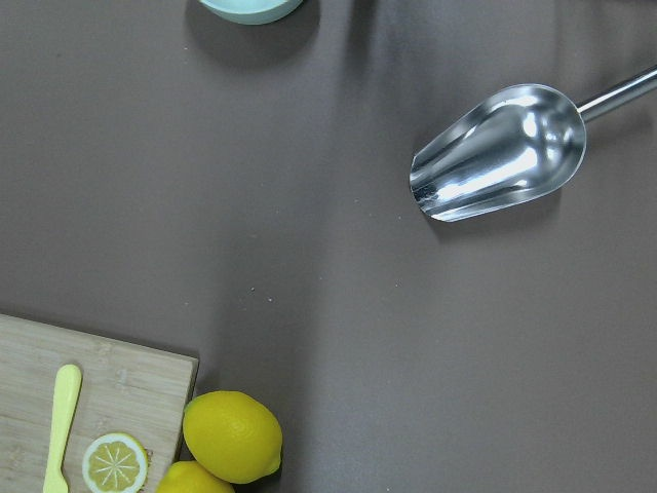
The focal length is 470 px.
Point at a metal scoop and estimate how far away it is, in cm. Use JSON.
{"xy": [516, 148], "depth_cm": 41.4}
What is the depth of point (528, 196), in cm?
40.2
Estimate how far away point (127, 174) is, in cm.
46.1
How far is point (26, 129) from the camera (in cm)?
47.1
